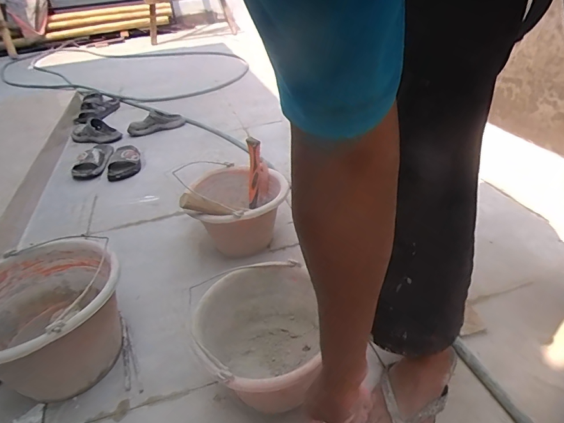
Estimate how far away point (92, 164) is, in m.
1.474
